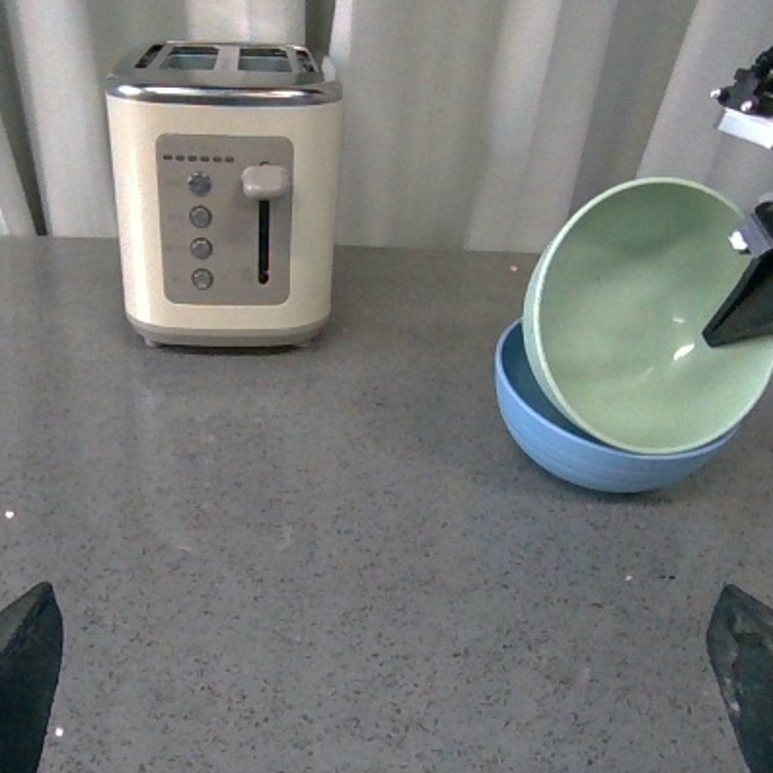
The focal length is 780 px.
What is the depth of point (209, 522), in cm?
40.4
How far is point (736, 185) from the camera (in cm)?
76.3
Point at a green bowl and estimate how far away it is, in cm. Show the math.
Location: (631, 281)
Edges: (606, 191), (683, 450)
Span in the image = √((683 - 606)² + (450 - 191)²) = 270 px
Actual span ≈ 14.3 cm
Depth = focal length × actual span / span in the image = 780 × 14.3 / 270 = 41.3 cm
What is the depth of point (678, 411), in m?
0.431
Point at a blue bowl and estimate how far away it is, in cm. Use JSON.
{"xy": [553, 442], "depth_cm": 41.5}
